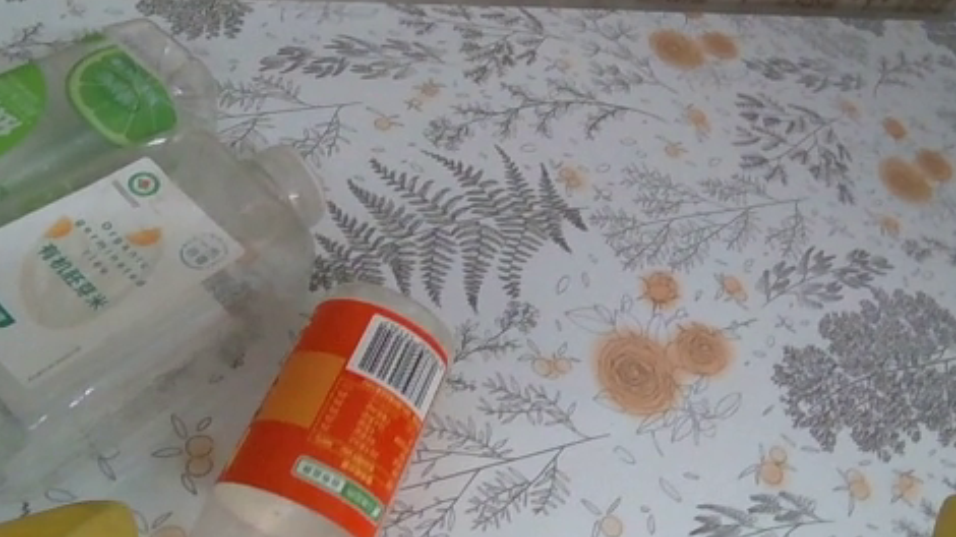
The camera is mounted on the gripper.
To keep a napkin apart from the crushed white-labelled bottle at pixel (76, 289), which side of the photo, right or left, should it be placed on?
right

If you pull the crushed white-labelled bottle at pixel (76, 289) toward the centre of the photo, on which side of it are you, right or left?
right

Which half of the photo would a careless crop have to discard to lose the green-labelled bottle at pixel (49, 106), left or right?
left

If the right side of the image is trimmed away right up to the gripper, is the orange-labelled bottle at pixel (346, 418) removed?
no

If the image were displayed upside down on a monitor, which of the green-labelled bottle at pixel (49, 106) or the orange-labelled bottle at pixel (346, 418) would a viewer see further up the screen?
the orange-labelled bottle

Which direction, right or left from the camera's perspective, does the green-labelled bottle at pixel (49, 106) travel if someone pushes it directly away from the orange-labelled bottle at pixel (346, 418)?
left

